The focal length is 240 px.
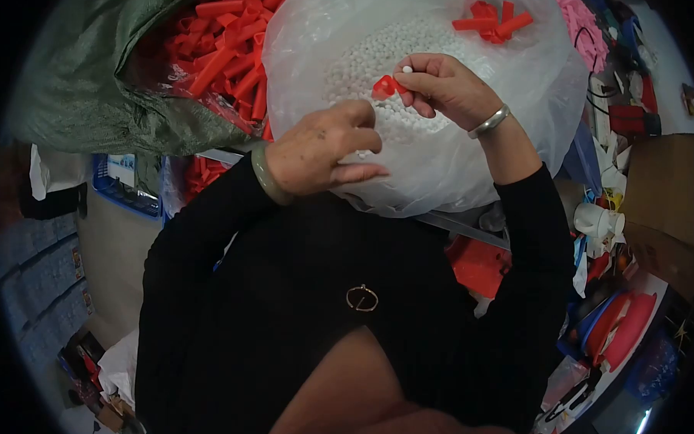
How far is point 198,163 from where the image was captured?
0.807 metres

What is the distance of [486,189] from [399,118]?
0.600ft

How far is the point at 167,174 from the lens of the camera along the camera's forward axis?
687 mm

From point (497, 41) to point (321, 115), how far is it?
1.280 feet

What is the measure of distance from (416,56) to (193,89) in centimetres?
31.2

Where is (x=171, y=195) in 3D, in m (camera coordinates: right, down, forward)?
(-0.679, -0.078, 0.725)

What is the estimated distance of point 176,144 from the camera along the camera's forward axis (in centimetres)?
29.0

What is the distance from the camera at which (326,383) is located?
138 mm

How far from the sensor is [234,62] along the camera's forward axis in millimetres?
268

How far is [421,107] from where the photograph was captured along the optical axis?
226 mm

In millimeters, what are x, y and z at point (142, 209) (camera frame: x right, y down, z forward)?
(-943, -27, 783)

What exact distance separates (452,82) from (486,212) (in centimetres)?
32.6

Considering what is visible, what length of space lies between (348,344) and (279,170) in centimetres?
16.1

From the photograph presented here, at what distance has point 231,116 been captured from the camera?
308 millimetres

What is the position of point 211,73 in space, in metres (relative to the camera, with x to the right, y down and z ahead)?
(-0.199, -0.207, 0.255)

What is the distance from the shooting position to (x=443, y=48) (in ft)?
1.038

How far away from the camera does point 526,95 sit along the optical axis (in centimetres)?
22.1

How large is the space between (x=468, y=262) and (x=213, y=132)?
74.0cm
